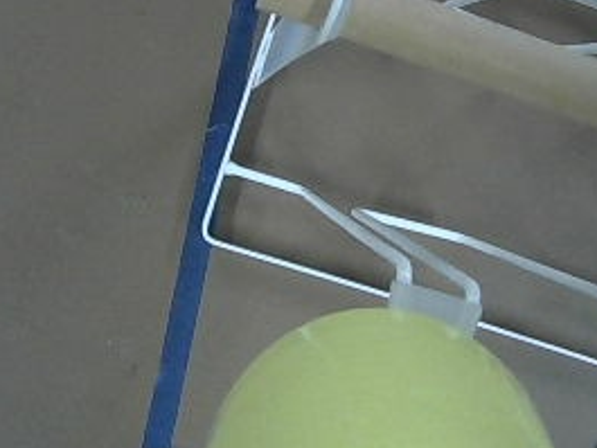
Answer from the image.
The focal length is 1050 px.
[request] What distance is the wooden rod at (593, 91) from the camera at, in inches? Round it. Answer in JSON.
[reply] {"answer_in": 8}
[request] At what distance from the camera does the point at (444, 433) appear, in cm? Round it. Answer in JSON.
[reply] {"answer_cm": 15}
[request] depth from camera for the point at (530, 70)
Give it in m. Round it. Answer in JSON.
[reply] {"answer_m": 0.21}
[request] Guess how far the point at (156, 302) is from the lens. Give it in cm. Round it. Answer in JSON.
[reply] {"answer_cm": 38}
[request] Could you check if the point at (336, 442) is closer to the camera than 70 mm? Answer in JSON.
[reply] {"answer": false}
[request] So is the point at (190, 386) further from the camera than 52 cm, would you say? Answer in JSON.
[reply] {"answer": false}
